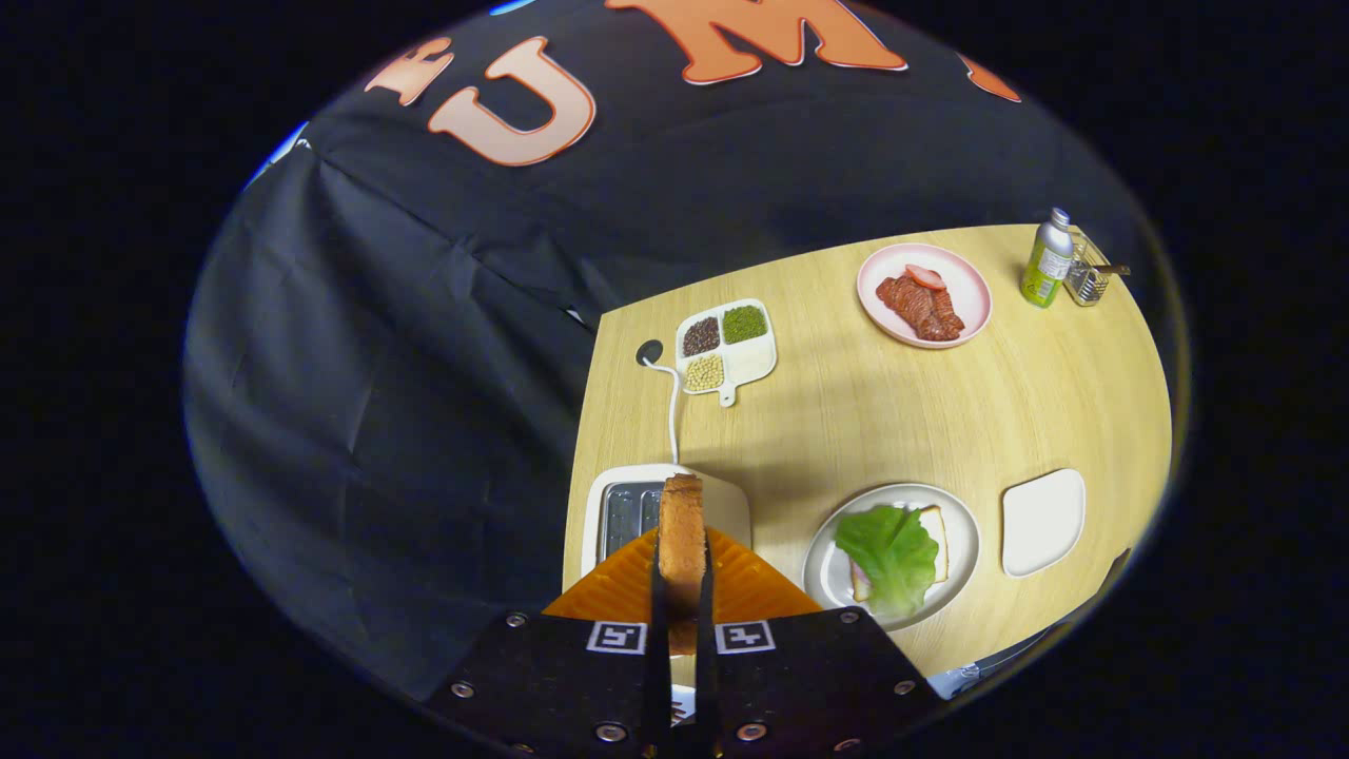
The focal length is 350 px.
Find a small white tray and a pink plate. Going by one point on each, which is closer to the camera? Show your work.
Small white tray: at (751, 354), depth ≈ 49.8 cm
Pink plate: at (972, 298), depth ≈ 35.9 cm
Compare the depths: 35.9 < 49.8
Answer: pink plate
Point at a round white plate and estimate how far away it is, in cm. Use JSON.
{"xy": [826, 576], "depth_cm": 31.2}
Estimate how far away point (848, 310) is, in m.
0.472
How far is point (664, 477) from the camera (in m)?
0.296
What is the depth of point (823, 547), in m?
0.329
